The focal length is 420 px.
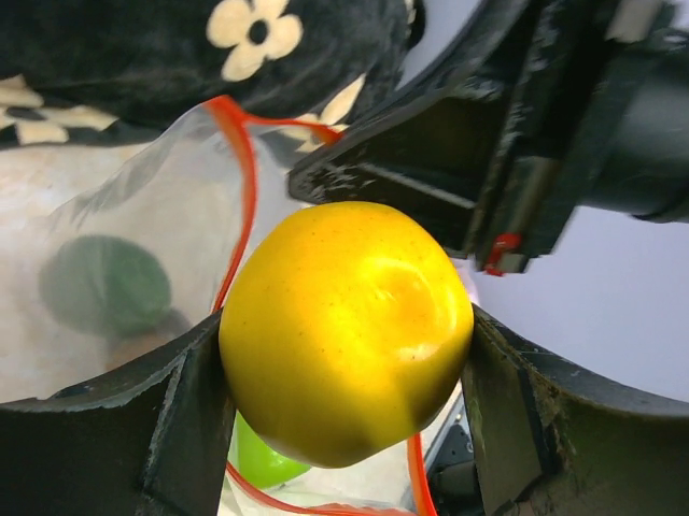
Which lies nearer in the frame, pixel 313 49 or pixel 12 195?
pixel 12 195

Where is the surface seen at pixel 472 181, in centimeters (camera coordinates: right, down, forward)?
(4.5, -2.8, 15.4)

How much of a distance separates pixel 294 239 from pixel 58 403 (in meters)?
0.06

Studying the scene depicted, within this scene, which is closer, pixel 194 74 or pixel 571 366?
pixel 571 366

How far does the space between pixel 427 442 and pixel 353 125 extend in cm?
50.1

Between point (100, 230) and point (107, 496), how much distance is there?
0.37 metres

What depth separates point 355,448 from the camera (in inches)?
3.92

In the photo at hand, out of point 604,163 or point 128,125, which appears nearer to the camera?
point 604,163

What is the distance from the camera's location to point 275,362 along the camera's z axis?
0.10m

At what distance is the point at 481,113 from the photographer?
137mm

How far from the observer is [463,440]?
0.59 metres

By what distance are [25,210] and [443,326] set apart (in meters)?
0.38

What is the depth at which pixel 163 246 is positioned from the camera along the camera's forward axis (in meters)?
0.42

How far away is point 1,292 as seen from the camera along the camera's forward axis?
308 mm

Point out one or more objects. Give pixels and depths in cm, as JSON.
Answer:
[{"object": "yellow fruit", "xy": [345, 324], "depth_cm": 9.5}, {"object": "zip-top bag", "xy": [141, 230], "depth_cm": 41.0}]

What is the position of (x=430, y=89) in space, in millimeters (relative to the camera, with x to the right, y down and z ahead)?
(26, -55, 136)

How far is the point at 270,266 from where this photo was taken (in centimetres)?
10.1

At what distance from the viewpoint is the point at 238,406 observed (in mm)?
108
